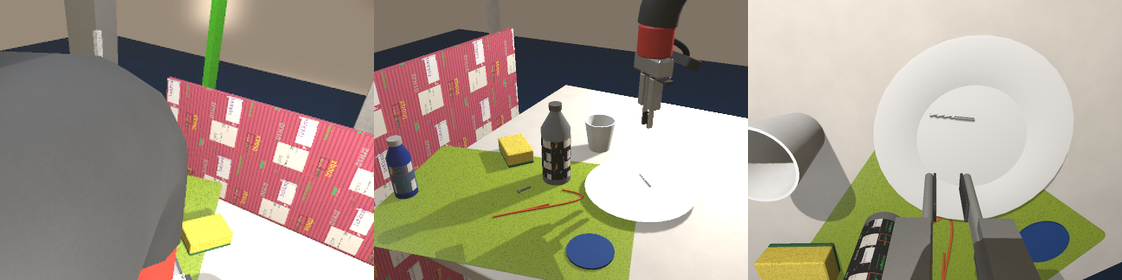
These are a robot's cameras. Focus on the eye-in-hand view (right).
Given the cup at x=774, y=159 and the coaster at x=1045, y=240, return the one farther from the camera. Of the cup at x=774, y=159 and the coaster at x=1045, y=240, the more remote from the camera is the coaster.
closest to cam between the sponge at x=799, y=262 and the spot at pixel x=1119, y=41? Comparing the sponge at x=799, y=262 and the spot at pixel x=1119, y=41, the smaller distance from the camera belongs to the spot at pixel x=1119, y=41.
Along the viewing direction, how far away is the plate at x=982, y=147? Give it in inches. Relative to the camera, the plate at x=982, y=147 sits at a depth of 11.6 in.
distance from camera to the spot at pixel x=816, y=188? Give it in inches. The z-distance from the camera to the spot at pixel x=816, y=188 is 12.6 in.
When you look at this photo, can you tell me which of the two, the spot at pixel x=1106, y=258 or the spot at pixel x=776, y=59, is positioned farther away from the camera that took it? Of the spot at pixel x=1106, y=258 and the spot at pixel x=776, y=59, the one with the larger depth is the spot at pixel x=1106, y=258.
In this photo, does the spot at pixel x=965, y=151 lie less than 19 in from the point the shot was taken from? Yes.
